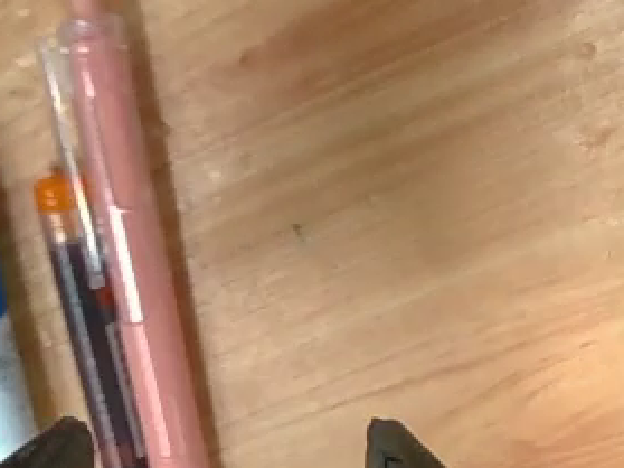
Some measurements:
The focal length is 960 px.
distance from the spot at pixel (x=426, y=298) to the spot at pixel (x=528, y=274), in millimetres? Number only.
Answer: 19
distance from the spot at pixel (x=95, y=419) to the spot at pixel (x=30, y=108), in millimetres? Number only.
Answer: 62
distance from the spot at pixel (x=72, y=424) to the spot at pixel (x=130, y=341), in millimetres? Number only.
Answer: 44
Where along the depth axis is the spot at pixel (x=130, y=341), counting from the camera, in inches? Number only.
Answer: 7
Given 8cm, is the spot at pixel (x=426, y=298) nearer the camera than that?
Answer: no
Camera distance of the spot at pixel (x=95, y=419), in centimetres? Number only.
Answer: 19
